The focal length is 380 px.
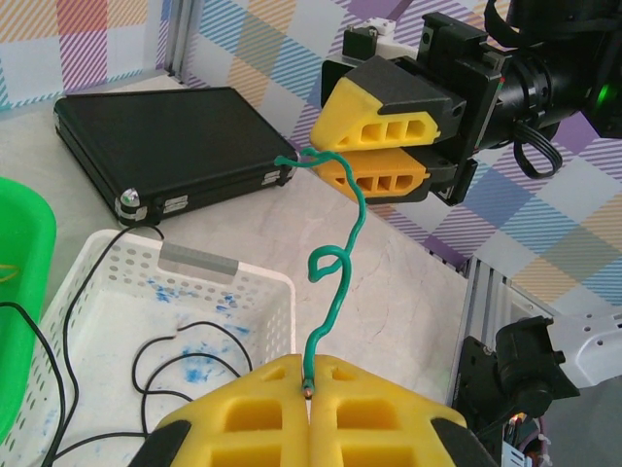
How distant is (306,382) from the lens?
7.6cm

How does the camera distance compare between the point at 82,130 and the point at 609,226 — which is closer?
the point at 82,130

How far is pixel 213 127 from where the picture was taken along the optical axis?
0.582m

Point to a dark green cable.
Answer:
(345, 278)

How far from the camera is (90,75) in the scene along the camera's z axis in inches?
25.69

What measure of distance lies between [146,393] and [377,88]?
0.338 metres

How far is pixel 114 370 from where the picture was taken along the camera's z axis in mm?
366

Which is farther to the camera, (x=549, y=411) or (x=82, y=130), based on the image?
(x=549, y=411)

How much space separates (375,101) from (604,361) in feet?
1.256

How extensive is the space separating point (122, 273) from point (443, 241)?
600 mm

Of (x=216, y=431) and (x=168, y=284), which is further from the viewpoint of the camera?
(x=168, y=284)

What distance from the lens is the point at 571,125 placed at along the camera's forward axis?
578 mm

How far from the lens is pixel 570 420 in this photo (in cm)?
55.8

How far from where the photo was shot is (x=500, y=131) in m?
0.225

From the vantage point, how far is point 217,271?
0.405 meters

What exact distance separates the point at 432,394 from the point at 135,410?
1.182 feet

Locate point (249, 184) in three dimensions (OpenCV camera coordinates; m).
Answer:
(-0.085, -0.076, 0.579)

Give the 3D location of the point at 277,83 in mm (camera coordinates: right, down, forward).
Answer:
(-55, -299, 751)
